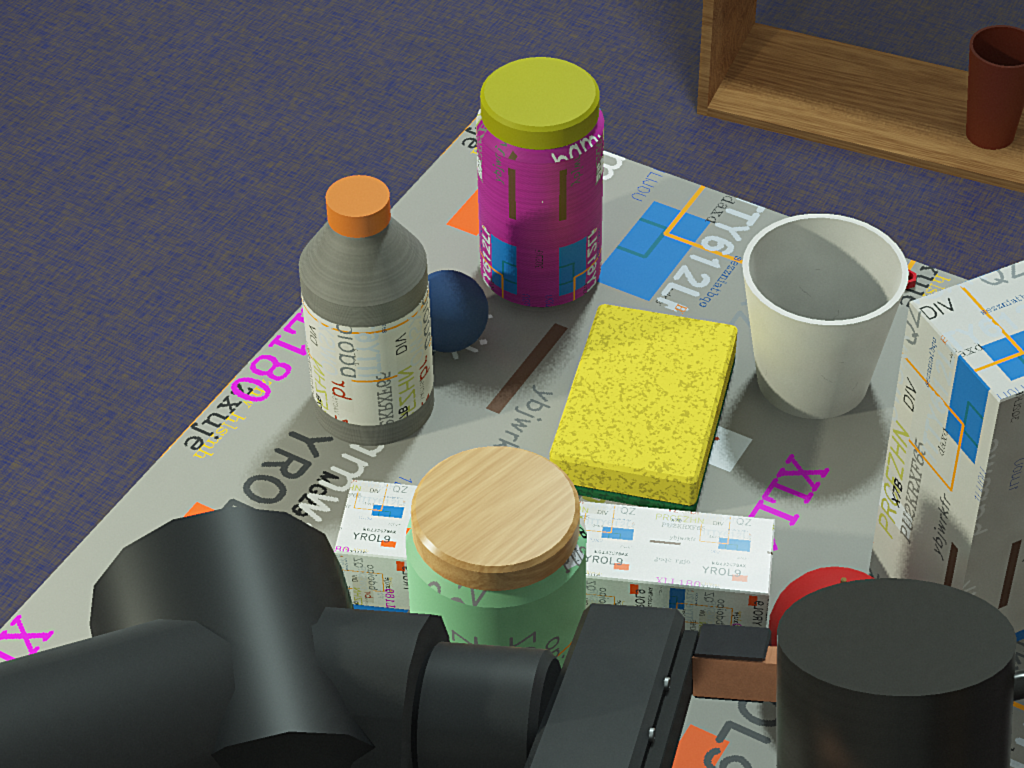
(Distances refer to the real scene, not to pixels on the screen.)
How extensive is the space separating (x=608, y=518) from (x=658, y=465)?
53mm

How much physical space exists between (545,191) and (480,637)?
0.992ft

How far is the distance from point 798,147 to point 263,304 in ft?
1.922

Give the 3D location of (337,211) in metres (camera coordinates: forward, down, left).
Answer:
(1.070, -0.080, 0.081)

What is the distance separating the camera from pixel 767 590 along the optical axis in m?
1.037

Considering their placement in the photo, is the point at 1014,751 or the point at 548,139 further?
the point at 548,139

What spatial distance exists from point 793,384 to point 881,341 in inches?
1.91

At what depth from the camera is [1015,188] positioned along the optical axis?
233.0 centimetres

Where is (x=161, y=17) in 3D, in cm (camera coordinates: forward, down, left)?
(255.8, -40.8, 39.0)

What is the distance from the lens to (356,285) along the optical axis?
108.4cm

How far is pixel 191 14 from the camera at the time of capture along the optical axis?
2561 millimetres

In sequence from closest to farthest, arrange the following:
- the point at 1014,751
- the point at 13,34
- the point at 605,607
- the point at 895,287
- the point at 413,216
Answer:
1. the point at 605,607
2. the point at 1014,751
3. the point at 895,287
4. the point at 413,216
5. the point at 13,34

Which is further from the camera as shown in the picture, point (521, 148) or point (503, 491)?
point (521, 148)

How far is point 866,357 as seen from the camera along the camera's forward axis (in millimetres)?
1132

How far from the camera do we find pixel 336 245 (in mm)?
1083

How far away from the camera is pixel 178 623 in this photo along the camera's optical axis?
31.67 inches

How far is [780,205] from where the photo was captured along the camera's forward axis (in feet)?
7.613
